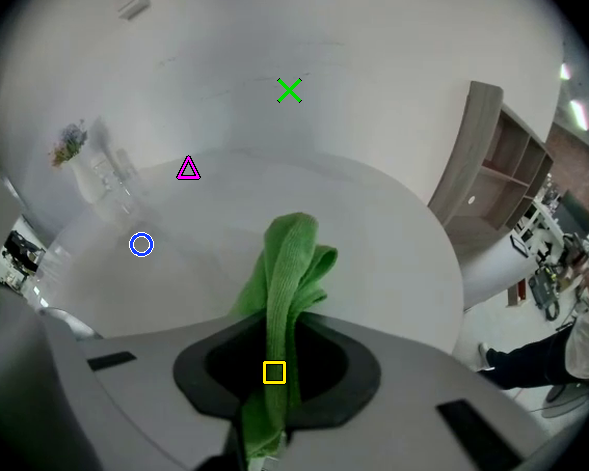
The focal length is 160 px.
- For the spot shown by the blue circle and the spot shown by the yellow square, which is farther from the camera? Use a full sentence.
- Comparing the spot shown by the blue circle with the spot shown by the yellow square, the object at greater depth is the spot shown by the blue circle.
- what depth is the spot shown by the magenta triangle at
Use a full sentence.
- The estimated depth of the spot shown by the magenta triangle from the camera is 356 mm.
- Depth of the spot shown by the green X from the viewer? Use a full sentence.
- The camera is separated from the spot shown by the green X by 324 mm.
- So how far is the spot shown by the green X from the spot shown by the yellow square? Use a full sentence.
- The 3D distance between the spot shown by the green X and the spot shown by the yellow square comes to 528 mm.
